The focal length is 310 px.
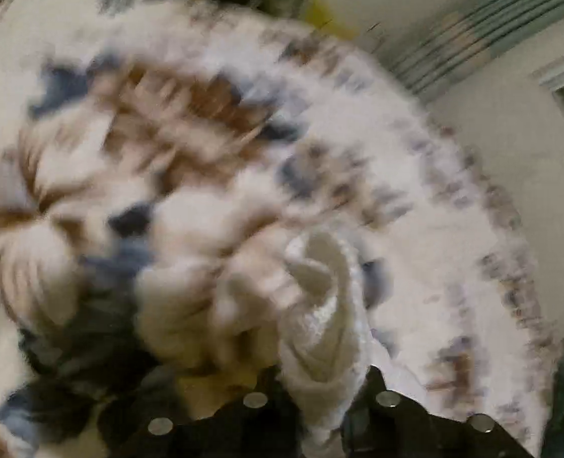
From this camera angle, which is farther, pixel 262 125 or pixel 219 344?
pixel 262 125

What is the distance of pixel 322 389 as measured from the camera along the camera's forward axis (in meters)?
0.072

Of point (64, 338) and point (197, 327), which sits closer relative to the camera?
point (64, 338)

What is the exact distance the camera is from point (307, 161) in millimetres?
283

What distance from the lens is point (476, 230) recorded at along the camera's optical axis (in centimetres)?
55.6

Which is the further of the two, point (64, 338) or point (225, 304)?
point (225, 304)

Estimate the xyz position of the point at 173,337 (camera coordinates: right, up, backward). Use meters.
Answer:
(-0.065, -0.062, -0.166)

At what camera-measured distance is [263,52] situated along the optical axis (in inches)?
13.91

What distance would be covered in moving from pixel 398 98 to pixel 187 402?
65.7 centimetres

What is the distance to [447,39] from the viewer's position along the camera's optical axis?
126.5cm

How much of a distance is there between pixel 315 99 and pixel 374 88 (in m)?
0.244

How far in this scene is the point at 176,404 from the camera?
146mm

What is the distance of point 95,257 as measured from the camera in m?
0.152

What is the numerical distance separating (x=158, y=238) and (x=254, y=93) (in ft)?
0.596

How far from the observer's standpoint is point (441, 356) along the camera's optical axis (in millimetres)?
290

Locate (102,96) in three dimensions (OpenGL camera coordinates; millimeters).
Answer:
(-132, 98, -183)

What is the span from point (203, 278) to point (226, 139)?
11.7cm
